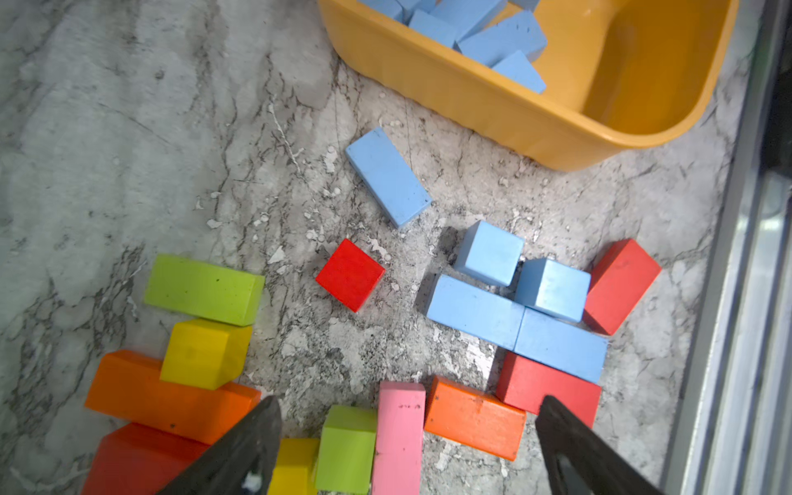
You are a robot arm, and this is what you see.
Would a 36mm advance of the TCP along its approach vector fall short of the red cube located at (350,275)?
Yep.
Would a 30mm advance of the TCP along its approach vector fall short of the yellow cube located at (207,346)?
Yep.
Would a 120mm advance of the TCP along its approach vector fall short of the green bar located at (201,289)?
Nope.
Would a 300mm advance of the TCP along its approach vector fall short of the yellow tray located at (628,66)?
Nope.
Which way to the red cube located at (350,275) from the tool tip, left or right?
left
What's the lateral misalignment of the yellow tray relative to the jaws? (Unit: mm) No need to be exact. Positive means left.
-161
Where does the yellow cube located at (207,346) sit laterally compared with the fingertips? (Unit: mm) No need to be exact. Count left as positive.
103
